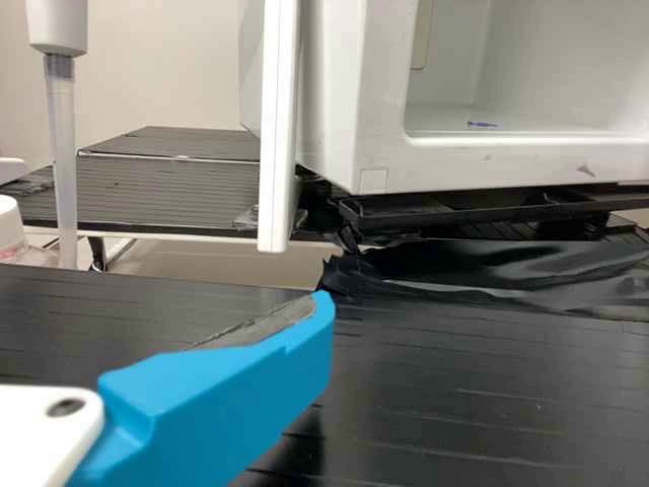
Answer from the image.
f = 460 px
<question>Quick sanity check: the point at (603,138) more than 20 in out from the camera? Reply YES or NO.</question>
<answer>NO</answer>
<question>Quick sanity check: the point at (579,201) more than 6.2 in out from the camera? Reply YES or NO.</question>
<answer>YES</answer>
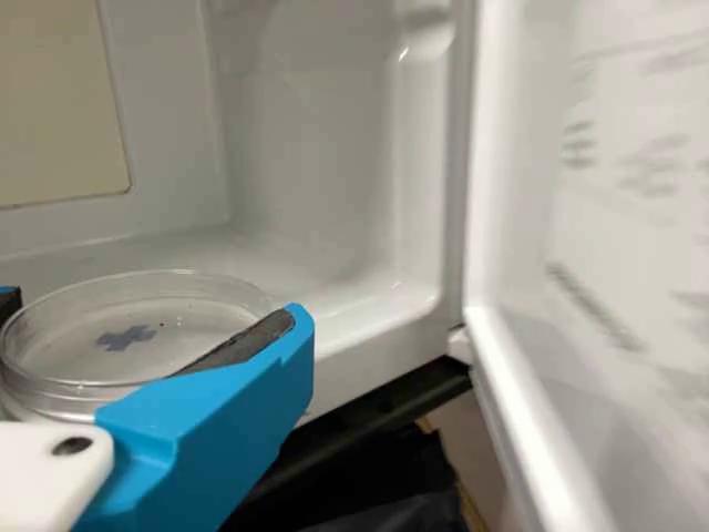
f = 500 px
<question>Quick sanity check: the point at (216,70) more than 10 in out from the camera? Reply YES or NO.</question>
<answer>YES</answer>
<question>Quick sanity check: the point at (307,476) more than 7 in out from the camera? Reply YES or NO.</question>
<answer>YES</answer>
